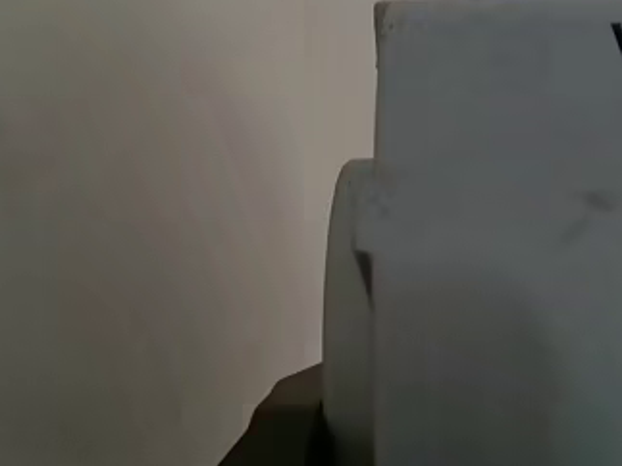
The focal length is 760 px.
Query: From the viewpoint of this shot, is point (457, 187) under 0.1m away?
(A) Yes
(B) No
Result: (A) Yes
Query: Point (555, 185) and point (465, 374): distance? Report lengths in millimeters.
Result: 20mm
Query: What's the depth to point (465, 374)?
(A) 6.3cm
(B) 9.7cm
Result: (A) 6.3cm
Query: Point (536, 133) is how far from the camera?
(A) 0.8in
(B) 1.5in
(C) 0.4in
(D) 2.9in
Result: (D) 2.9in
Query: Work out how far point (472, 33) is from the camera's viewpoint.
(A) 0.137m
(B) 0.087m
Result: (B) 0.087m
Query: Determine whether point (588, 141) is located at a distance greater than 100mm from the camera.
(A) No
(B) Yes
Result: (A) No
